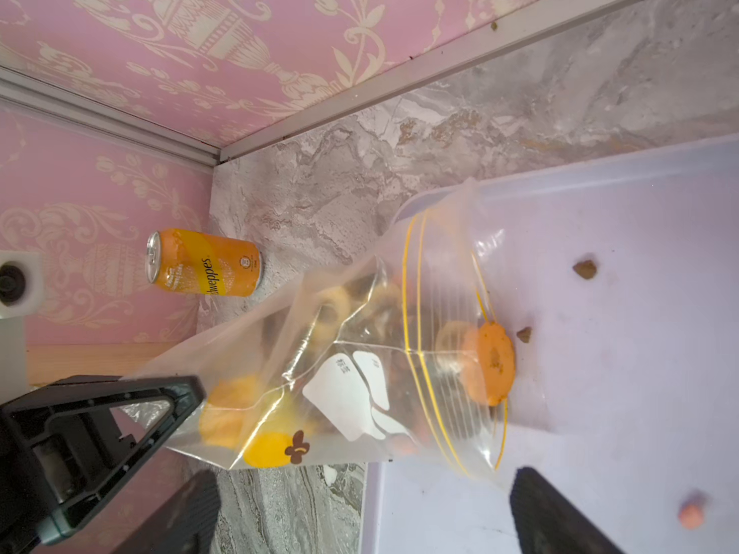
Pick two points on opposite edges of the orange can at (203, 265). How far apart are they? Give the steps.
Actual span ≈ 6.1 cm
Endpoints: (200, 293), (208, 235)
Span in pixels = √((208 − 200)² + (293 − 235)²) = 59 px
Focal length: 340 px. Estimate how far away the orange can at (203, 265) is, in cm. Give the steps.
Depth = focal length × actual span ÷ span in pixels = 340 × 6.1 ÷ 59 = 35.2 cm
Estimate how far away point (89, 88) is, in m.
0.445
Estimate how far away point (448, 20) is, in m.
0.248
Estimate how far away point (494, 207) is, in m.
0.210
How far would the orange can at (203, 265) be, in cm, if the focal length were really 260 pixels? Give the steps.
Depth = focal length × actual span ÷ span in pixels = 260 × 6.1 ÷ 59 = 26.9 cm
